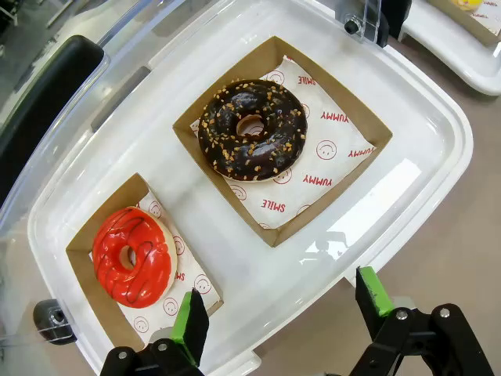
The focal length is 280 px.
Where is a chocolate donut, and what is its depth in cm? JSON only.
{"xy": [240, 157], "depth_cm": 21.7}
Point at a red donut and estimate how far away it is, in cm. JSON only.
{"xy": [136, 286], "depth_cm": 23.2}
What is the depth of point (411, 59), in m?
0.236
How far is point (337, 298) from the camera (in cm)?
22.9
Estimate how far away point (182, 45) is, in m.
0.288
